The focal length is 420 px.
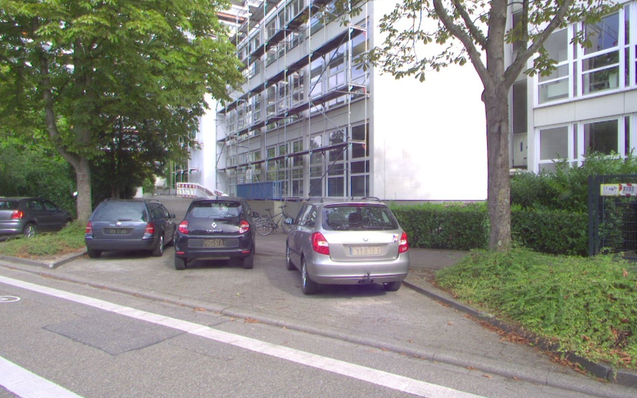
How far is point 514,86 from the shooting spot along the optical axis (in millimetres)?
6600

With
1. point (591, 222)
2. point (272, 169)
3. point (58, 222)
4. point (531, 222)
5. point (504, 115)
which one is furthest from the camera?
point (272, 169)

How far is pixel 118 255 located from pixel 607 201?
12491mm

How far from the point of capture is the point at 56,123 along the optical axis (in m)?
14.1

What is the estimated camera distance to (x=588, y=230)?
9.63 metres

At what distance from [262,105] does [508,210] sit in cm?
2031

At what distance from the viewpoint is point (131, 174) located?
21.2 meters

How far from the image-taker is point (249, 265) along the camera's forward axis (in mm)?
9161

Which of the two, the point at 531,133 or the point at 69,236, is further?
the point at 531,133

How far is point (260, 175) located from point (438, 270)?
64.8 ft

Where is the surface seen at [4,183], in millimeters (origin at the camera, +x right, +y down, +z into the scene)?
(-20762, -984, 28607)

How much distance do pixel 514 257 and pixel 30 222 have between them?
15141 millimetres

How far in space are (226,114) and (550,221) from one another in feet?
83.8

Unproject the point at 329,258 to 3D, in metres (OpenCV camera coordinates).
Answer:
(0.16, 0.81, 6.02)

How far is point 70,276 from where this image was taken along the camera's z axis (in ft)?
27.0

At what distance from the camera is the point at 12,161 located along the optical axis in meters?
28.2

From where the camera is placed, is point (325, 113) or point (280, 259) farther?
point (325, 113)

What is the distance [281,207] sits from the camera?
1940 centimetres

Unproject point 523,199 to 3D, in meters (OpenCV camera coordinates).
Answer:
(5.60, 0.01, 11.16)

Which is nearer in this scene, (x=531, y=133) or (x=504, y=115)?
(x=504, y=115)

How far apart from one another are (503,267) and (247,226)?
5.22 m

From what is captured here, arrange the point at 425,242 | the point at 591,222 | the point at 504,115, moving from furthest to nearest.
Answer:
the point at 425,242, the point at 591,222, the point at 504,115

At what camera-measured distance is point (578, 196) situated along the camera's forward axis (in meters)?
10.1
